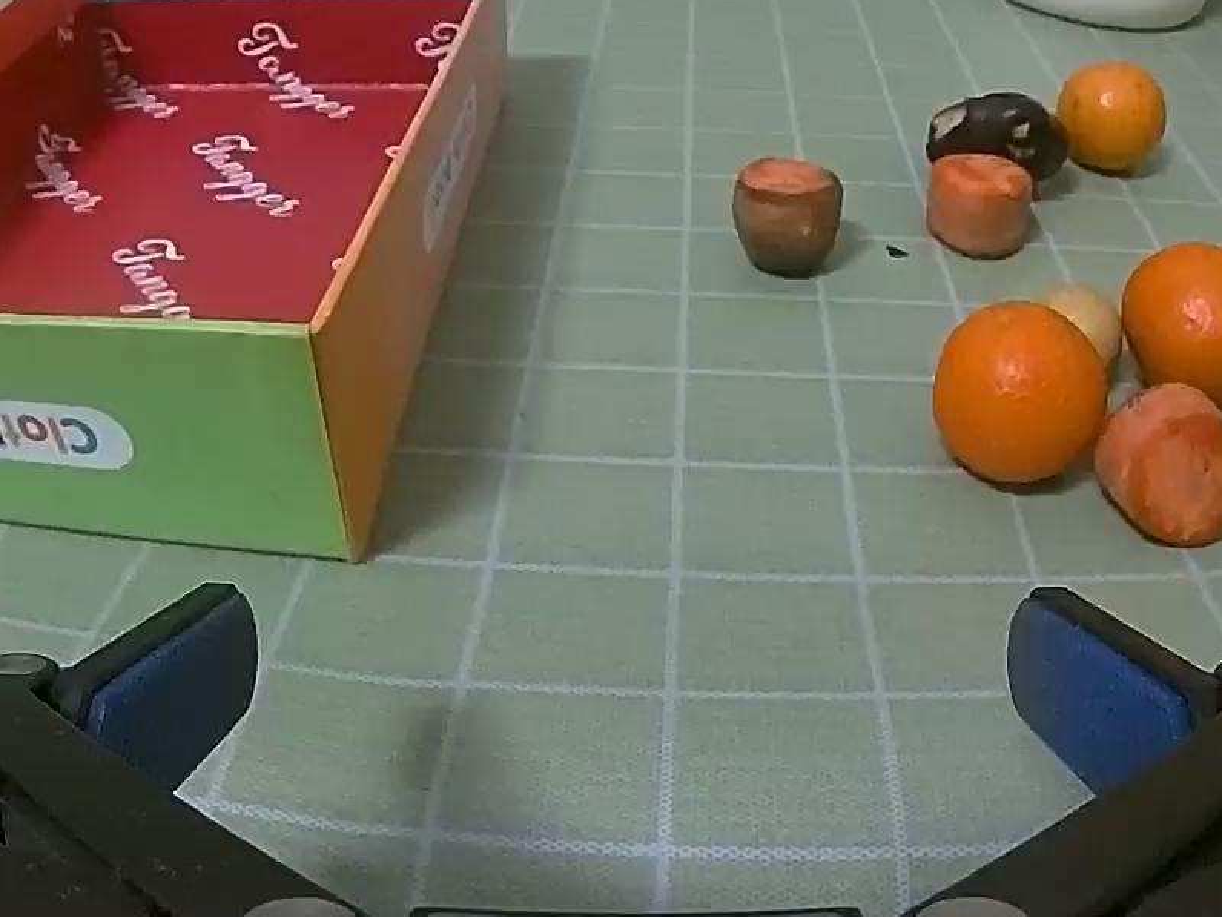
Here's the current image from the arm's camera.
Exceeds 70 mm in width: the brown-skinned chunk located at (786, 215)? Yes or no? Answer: No.
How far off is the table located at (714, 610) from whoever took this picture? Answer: I'd estimate 21.3 cm.
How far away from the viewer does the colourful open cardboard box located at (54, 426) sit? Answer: 19.9 cm, roughly.
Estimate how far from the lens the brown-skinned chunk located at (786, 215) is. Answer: Roughly 29.6 cm.
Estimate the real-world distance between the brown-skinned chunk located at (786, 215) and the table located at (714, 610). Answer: I'd say 12.0 cm.
